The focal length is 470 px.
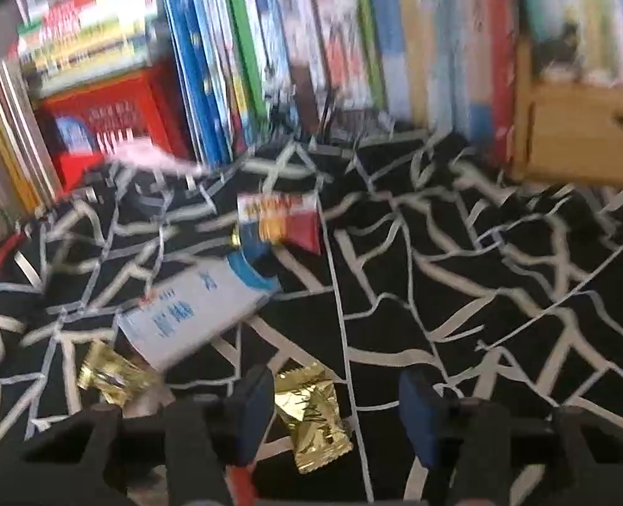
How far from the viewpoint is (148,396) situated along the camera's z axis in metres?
0.30

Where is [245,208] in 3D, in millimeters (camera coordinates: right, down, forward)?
(-55, -38, 392)

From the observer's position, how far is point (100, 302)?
39.6 cm

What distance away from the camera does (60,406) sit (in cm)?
31.4

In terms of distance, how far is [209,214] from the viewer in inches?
18.26

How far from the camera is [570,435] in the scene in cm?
7.0

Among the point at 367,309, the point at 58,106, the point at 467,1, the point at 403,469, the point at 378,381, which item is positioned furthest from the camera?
the point at 58,106

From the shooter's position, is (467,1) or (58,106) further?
(58,106)

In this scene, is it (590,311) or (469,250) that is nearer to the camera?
(590,311)

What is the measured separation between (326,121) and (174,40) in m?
0.19

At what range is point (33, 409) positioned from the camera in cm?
31.5

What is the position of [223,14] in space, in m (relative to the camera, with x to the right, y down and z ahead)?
(-0.094, -0.245, 0.432)

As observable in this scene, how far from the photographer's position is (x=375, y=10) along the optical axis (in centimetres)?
42.3

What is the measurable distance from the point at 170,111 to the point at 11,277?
25.5 cm

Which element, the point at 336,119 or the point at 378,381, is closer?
the point at 378,381

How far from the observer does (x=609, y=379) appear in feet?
0.80

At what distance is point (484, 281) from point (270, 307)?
0.531 feet

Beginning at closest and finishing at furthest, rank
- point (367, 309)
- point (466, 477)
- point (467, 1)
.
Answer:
1. point (466, 477)
2. point (367, 309)
3. point (467, 1)

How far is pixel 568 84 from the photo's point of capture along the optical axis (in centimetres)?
36.6

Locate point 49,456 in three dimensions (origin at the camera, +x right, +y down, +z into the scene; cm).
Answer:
(-4.8, 3.6, 6.9)

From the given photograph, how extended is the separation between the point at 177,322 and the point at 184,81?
0.29m

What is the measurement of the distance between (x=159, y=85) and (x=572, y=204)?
43.7 centimetres

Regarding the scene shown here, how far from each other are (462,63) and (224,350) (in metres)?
0.34
